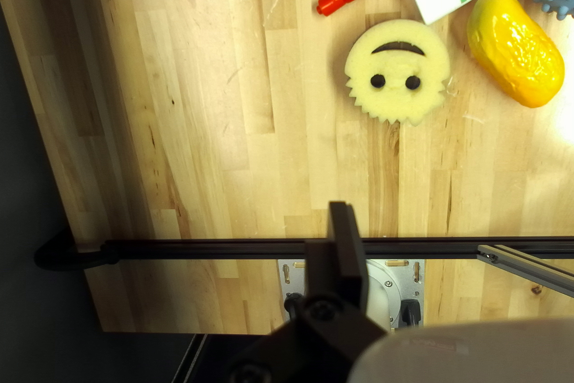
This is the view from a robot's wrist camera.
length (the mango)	11.4 cm.
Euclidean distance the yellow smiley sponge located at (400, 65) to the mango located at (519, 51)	10.7 cm.
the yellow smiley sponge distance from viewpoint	46.7 cm.
